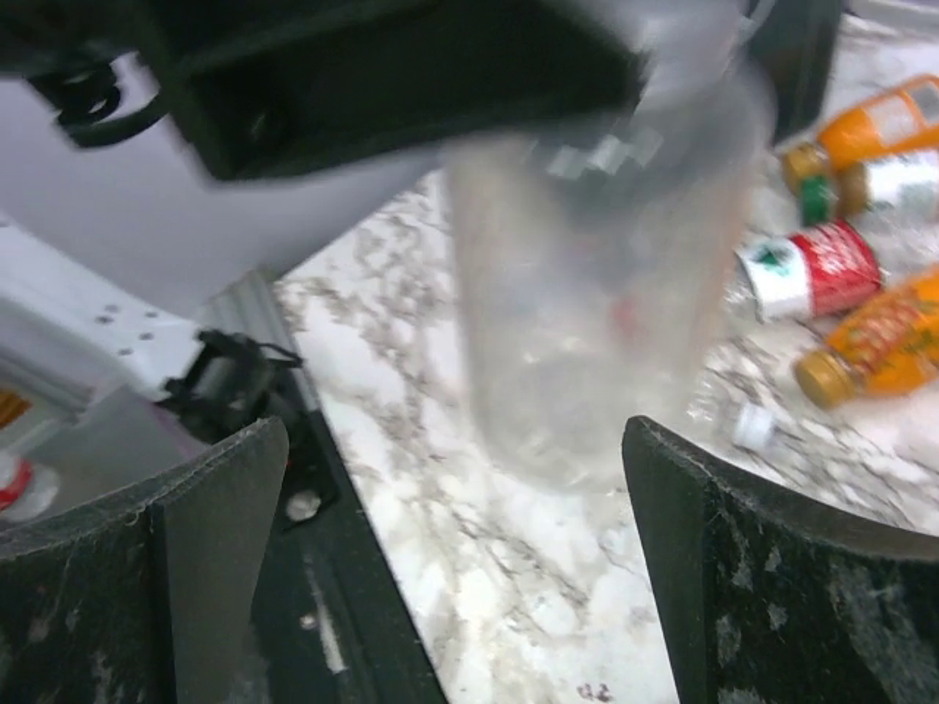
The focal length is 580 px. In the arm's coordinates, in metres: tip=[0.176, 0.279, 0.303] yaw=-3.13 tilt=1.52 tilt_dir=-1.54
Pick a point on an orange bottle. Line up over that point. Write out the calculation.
Orange bottle: pixel (882, 352)
Where the gripper would land: (630, 641)
Error right in the picture ≈ 0.191 m
Error up in the picture ≈ 0.142 m
Picture right, in the arm's axes = (cos(yaw), sin(yaw)) = (cos(-3.13), sin(-3.13)) = (-1.000, -0.012)
Picture up, in the arm's axes = (-sin(yaw), cos(yaw)) = (0.012, -1.000)
Move = error right × picture right + error up × picture up = 0.191 × (-1.000, -0.012) + 0.142 × (0.012, -1.000) = (-0.189, -0.144) m
New position = tip + move = (0.176, 0.279) + (-0.189, -0.144) = (-0.013, 0.135) m
Length of the move = √((-0.189)² + (-0.144)²) = 0.238 m
Lined up to begin with (within 0.02 m)? 0.238 ≥ 0.02, so no
